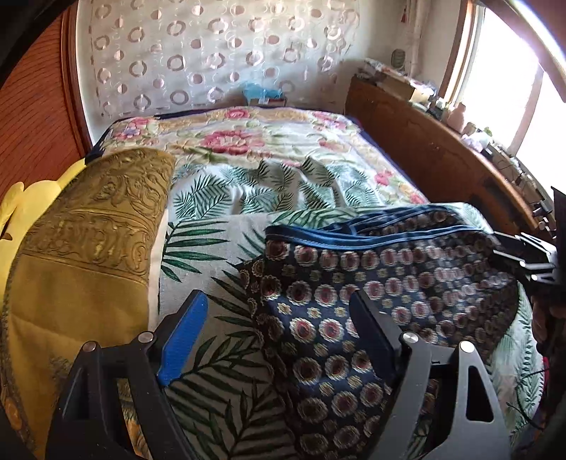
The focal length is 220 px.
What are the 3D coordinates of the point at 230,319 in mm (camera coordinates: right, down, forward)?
(-34, 59, 148)

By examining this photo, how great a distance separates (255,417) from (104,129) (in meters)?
2.178

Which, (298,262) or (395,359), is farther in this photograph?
(298,262)

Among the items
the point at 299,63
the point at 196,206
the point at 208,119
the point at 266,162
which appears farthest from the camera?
the point at 299,63

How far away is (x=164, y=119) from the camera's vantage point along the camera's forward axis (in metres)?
0.903

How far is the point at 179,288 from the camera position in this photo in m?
0.158

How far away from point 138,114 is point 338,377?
204.5cm

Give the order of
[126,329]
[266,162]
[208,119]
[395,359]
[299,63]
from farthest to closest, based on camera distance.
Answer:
[299,63] > [208,119] > [266,162] > [126,329] > [395,359]

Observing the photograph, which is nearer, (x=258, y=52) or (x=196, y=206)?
(x=196, y=206)

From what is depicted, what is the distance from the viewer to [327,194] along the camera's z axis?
569 millimetres

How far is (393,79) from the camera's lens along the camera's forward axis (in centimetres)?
118.1

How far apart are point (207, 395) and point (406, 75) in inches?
89.72

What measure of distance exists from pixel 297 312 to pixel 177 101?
1.893 metres

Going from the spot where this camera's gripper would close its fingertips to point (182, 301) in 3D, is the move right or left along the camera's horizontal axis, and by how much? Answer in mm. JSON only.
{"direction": "left", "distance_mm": 72}

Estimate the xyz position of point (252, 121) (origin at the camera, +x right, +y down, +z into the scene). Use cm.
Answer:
(-12.3, -56.3, 94.8)

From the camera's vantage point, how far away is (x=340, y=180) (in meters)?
0.657

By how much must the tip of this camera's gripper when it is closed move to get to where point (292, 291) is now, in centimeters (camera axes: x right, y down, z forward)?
(1.0, -0.1, 0.5)

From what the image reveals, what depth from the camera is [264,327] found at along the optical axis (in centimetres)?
13.0

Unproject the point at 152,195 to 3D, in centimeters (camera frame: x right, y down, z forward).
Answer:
(-9.2, -3.1, 13.9)

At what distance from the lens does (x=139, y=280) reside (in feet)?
0.353

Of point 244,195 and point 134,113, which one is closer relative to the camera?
point 244,195

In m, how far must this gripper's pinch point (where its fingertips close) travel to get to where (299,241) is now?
0.037

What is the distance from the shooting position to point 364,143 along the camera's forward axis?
1.001 meters

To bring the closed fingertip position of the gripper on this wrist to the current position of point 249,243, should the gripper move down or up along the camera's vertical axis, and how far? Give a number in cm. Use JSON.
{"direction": "up", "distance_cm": 3.0}

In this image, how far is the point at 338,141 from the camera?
3.105ft

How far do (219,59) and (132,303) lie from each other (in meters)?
1.839

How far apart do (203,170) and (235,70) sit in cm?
141.6
